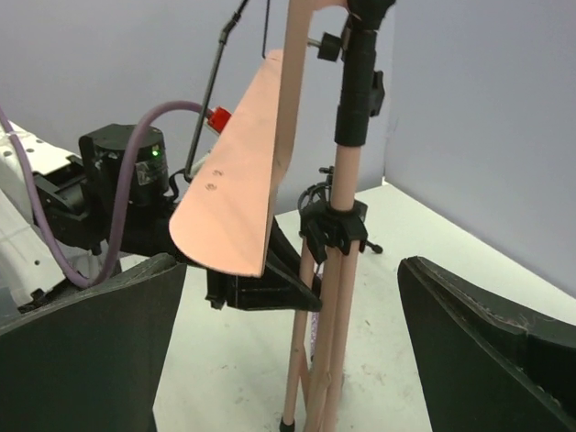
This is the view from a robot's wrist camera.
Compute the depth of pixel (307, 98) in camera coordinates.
90.2 centimetres.

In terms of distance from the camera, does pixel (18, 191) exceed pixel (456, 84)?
Nope.

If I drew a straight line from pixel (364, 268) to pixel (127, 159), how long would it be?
56.3 centimetres.

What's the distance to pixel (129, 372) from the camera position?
10.5 centimetres.

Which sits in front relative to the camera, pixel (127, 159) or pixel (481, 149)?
Pixel (127, 159).

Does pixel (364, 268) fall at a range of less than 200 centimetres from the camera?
Yep.

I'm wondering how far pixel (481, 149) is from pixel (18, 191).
77.3 centimetres.

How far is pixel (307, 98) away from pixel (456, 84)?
31.6 centimetres.

